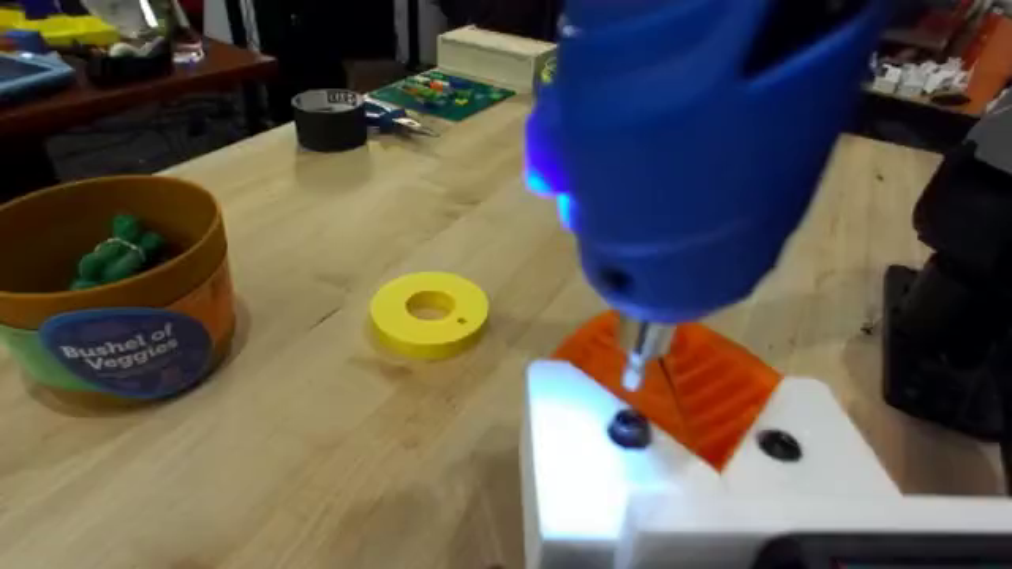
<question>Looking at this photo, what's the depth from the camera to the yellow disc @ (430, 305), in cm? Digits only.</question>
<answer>45.0</answer>
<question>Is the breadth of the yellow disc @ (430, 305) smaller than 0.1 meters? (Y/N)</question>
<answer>Y</answer>
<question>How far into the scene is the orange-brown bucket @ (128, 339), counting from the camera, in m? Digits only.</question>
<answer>0.317</answer>
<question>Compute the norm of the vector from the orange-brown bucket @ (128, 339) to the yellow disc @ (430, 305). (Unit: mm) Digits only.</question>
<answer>201</answer>
